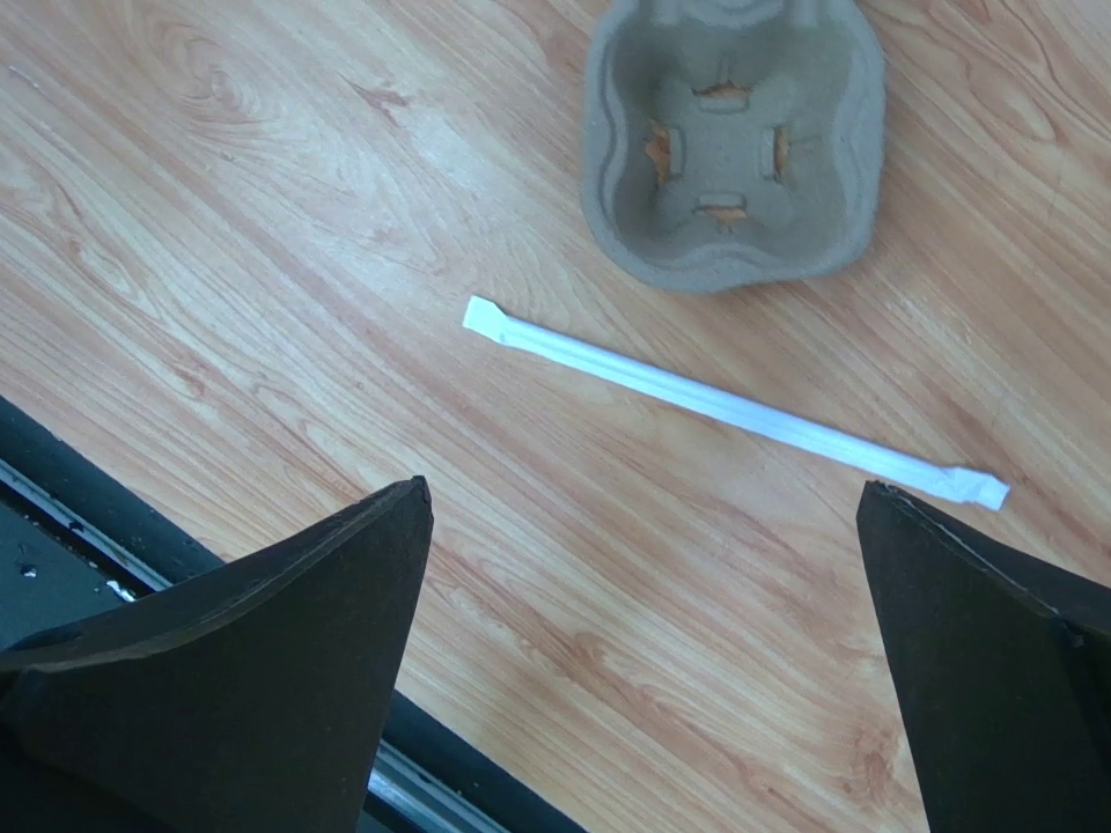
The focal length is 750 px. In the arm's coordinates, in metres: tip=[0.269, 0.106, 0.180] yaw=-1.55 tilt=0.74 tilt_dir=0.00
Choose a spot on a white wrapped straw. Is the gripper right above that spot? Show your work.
White wrapped straw: pixel (733, 402)
Where the gripper would land: (641, 398)
Gap right in the picture: about 0.038 m
Gap up in the picture: about -0.002 m
Picture right, in the arm's axes = (cos(yaw), sin(yaw)) = (cos(-1.55), sin(-1.55)) = (0.021, -1.000)
Picture up, in the arm's axes = (-sin(yaw), cos(yaw)) = (1.000, 0.021)
Move = gap right * picture right + gap up * picture up = 0.038 * (0.021, -1.000) + (-0.002) * (1.000, 0.021) = (-0.001, -0.038) m
Target = tip + move = (0.269, 0.106) + (-0.001, -0.038) = (0.268, 0.068) m
Distance to move = sqrt((-0.001)^2 + (-0.038)^2) = 0.038 m
Lined up (within 0.02 m)? 0.038 >= 0.02, so no
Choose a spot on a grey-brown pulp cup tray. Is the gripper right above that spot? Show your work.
Grey-brown pulp cup tray: pixel (733, 139)
Where the gripper would land: (641, 398)
Gap right in the picture: about 0.037 m
Gap up in the picture: about 0.103 m
Picture right, in the arm's axes = (cos(yaw), sin(yaw)) = (cos(-1.55), sin(-1.55)) = (0.021, -1.000)
Picture up, in the arm's axes = (-sin(yaw), cos(yaw)) = (1.000, 0.021)
Move = gap right * picture right + gap up * picture up = 0.037 * (0.021, -1.000) + 0.103 * (1.000, 0.021) = (0.104, -0.035) m
Target = tip + move = (0.269, 0.106) + (0.104, -0.035) = (0.373, 0.071) m
Distance to move = sqrt(0.104^2 + (-0.035)^2) = 0.110 m
Lined up (within 0.02 m)? 0.110 >= 0.02, so no
